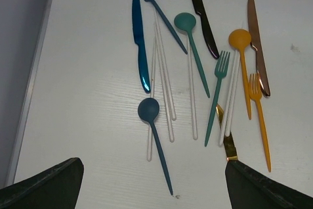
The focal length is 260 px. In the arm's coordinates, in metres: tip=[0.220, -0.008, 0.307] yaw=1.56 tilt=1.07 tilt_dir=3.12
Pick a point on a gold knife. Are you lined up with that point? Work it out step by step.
Gold knife: pixel (228, 145)
Going straight down, the gripper lands at: (156, 176)
Gap right in the image ≈ 0.125 m
Gap up in the image ≈ 0.054 m
Image right, in the arm's axes = (cos(yaw), sin(yaw)) = (cos(1.56), sin(1.56)) = (0.011, 1.000)
Image up, in the arm's axes = (-sin(yaw), cos(yaw)) = (-1.000, 0.011)
Move = gap right × image right + gap up × image up = 0.125 × (0.011, 1.000) + 0.054 × (-1.000, 0.011) = (-0.053, 0.126) m
Target = tip + move = (0.220, -0.008) + (-0.053, 0.126) = (0.167, 0.118) m
Distance to move = √((-0.053)² + 0.126²) = 0.137 m
Lined up (within 0.02 m)? 0.137 ≥ 0.02, so no
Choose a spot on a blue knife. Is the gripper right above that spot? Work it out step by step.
Blue knife: pixel (138, 42)
Going straight down, the gripper lands at: (156, 176)
Gap right in the image ≈ -0.036 m
Gap up in the image ≈ 0.248 m
Image right, in the arm's axes = (cos(yaw), sin(yaw)) = (cos(1.56), sin(1.56)) = (0.011, 1.000)
Image up, in the arm's axes = (-sin(yaw), cos(yaw)) = (-1.000, 0.011)
Move = gap right × image right + gap up × image up = -0.036 × (0.011, 1.000) + 0.248 × (-1.000, 0.011) = (-0.248, -0.033) m
Target = tip + move = (0.220, -0.008) + (-0.248, -0.033) = (-0.028, -0.041) m
Distance to move = √((-0.248)² + (-0.033)²) = 0.250 m
Lined up (within 0.02 m)? 0.250 ≥ 0.02, so no
